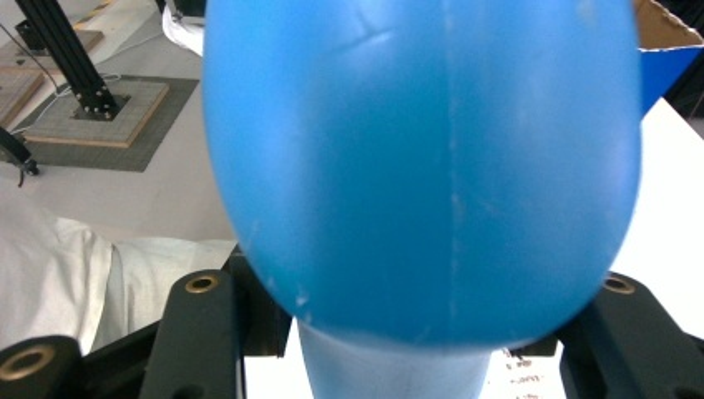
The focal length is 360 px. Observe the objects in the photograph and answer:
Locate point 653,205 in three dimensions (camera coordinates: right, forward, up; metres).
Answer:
(0.336, 0.398, -0.007)

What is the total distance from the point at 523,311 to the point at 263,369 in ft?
0.880

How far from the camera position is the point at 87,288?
410mm

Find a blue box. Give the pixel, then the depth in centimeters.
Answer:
(660, 70), 31.5 centimeters

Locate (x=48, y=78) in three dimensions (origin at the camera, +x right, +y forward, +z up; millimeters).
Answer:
(-1389, 1645, 551)

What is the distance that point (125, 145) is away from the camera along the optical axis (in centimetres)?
137.6

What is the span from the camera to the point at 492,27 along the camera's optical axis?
1.69 inches

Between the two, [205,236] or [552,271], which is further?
[205,236]

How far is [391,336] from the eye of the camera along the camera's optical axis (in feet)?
0.183

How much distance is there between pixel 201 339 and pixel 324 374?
3.6cm

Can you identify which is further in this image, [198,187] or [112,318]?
[198,187]

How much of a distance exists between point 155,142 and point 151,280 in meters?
1.131

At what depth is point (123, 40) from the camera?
1913 mm

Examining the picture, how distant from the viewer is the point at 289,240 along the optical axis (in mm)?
53

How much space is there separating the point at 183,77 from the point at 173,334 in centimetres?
189.8

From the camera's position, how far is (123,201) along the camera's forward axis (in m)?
1.213

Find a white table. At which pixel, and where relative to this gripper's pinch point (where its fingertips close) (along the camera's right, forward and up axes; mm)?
(673,218), offset (339, 275, -15)

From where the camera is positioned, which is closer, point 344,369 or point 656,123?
point 344,369

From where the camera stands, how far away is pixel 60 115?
1.460m
